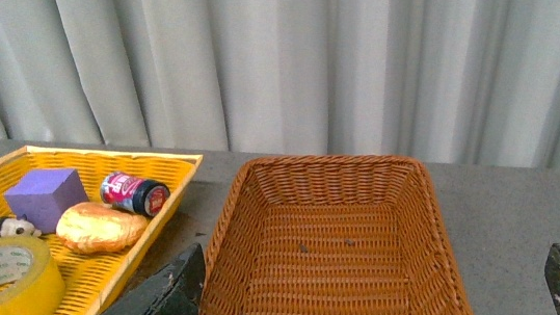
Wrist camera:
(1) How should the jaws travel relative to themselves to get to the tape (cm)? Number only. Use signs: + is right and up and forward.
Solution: [-29.4, -23.7, 19.0]
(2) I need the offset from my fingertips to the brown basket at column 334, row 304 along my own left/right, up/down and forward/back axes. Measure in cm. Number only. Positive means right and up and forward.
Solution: [-0.8, -26.2, 21.1]
